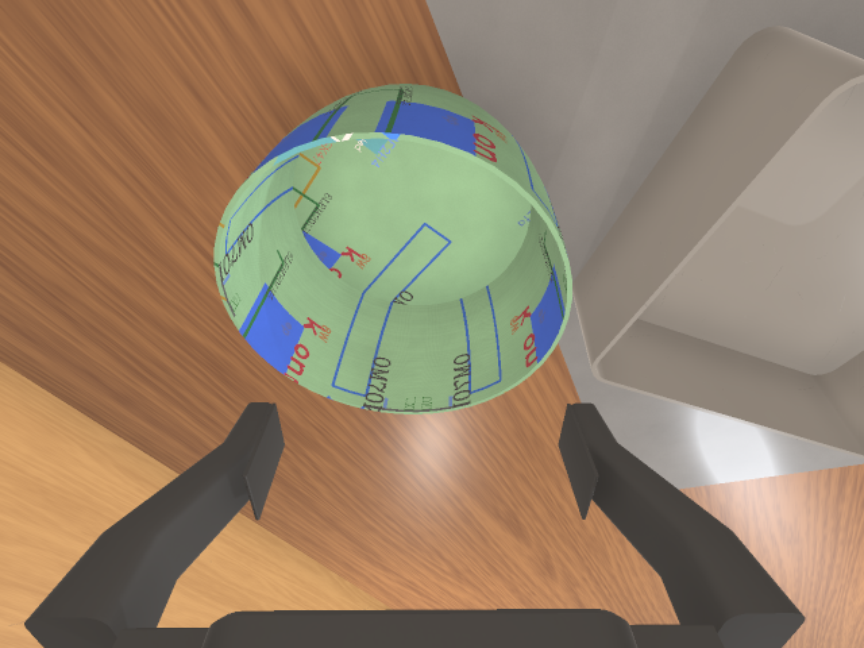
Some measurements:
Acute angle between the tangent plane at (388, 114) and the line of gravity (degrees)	1
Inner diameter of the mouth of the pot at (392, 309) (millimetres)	169
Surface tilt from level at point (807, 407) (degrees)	90
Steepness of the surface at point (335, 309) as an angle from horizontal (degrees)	82
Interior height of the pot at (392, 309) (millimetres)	92
